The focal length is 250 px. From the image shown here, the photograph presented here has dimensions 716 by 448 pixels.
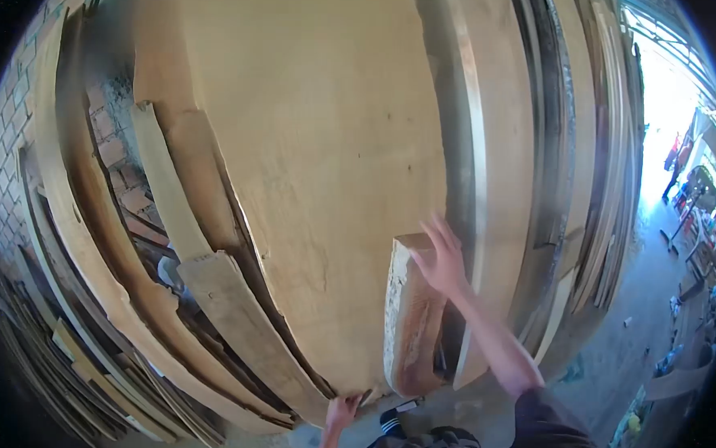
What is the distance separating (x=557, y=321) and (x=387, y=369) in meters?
0.963

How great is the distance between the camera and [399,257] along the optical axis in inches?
23.60

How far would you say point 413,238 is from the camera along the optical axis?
2.002 feet

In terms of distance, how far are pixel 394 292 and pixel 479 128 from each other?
1.531ft

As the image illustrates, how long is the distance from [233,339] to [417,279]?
1.885ft

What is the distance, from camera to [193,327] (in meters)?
0.666

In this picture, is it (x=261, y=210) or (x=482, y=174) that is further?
(x=482, y=174)

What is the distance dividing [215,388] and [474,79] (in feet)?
4.511

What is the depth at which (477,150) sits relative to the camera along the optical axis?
0.547m

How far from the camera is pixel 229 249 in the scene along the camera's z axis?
0.601m

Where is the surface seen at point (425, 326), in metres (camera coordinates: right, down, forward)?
(0.220, 0.335, 0.750)

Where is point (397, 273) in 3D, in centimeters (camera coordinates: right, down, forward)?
(9.9, 12.6, 61.9)

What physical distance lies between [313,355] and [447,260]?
57.9 cm

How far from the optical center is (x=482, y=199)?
0.595m

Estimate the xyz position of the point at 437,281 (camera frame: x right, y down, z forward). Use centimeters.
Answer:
(15.9, 11.4, 47.1)

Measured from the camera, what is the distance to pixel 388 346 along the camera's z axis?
2.563ft

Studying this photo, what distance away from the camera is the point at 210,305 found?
571 millimetres

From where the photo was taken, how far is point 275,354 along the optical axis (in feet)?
2.346

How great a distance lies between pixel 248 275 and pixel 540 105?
1.063 metres
